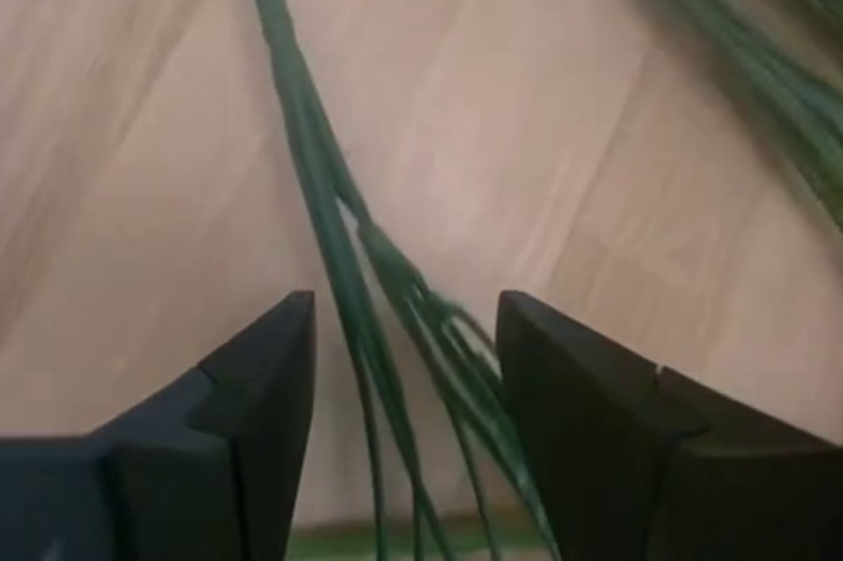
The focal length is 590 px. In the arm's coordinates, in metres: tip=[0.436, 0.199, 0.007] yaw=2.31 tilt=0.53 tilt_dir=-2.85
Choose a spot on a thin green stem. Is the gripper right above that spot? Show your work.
Thin green stem: pixel (328, 234)
Going straight down, the gripper lands at: (389, 328)
Gap right in the image ≈ -0.012 m
Gap up in the image ≈ 0.018 m
Image right, in the arm's axes = (cos(yaw), sin(yaw)) = (cos(2.31), sin(2.31)) = (-0.674, 0.739)
Image up, in the arm's axes = (-sin(yaw), cos(yaw)) = (-0.739, -0.674)
Move = gap right * image right + gap up * image up = -0.012 * (-0.674, 0.739) + 0.018 * (-0.739, -0.674) = (-0.005, -0.021) m
New position = tip + move = (0.436, 0.199) + (-0.005, -0.021) = (0.431, 0.178) m
Distance to move = sqrt((-0.005)^2 + (-0.021)^2) = 0.022 m
Lined up (within 0.02 m)? 0.022 >= 0.02, so no
